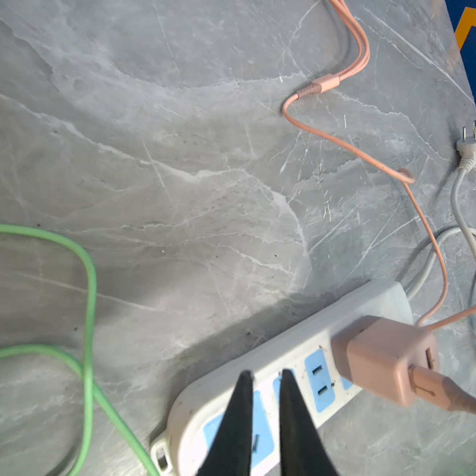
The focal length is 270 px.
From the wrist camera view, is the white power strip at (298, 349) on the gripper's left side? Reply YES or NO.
NO
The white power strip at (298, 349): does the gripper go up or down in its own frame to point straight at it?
down
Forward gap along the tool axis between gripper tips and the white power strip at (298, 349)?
54 mm
